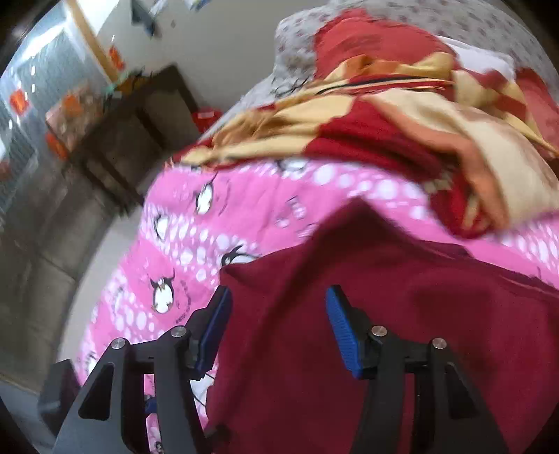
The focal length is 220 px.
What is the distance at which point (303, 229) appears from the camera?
0.183 meters

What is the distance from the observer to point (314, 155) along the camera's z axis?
0.205 metres

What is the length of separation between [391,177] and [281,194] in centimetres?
10.6

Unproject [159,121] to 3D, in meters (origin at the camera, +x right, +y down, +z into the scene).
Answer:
(-1.151, -1.088, 1.610)

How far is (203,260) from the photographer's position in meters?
0.232

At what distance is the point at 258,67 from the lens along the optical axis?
36.37 inches

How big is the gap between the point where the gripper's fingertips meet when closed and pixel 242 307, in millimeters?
44

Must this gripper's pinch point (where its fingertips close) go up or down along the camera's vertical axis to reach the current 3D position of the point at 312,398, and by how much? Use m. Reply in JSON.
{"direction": "down", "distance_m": 0.075}

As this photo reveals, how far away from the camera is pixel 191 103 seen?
132.6 centimetres

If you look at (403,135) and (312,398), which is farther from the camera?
(403,135)

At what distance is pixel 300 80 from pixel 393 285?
676 millimetres

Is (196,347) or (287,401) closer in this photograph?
(196,347)

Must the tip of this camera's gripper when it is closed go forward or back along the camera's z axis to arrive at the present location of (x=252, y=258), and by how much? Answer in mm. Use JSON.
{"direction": "forward", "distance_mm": 64}

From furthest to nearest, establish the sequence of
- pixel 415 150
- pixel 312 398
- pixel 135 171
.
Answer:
pixel 135 171 → pixel 415 150 → pixel 312 398

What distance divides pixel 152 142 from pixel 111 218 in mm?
902

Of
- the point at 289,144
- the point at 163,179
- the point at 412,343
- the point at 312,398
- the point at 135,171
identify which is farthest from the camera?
the point at 135,171

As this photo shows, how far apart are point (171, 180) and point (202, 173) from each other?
7.0cm

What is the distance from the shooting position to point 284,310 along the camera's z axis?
0.143m

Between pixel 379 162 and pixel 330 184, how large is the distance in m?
0.052

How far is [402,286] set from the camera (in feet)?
0.399

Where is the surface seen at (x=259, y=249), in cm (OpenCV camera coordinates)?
(-1.8, 1.3, 19.3)

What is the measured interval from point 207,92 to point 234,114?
967mm

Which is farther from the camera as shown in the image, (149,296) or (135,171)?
(135,171)

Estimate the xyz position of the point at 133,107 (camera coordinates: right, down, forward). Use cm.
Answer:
(-95.1, -82.6, 96.7)

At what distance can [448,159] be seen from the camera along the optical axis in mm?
134

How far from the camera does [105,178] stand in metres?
1.440

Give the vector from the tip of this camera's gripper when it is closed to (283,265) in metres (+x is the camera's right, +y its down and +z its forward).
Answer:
(0.001, -0.014, 0.027)
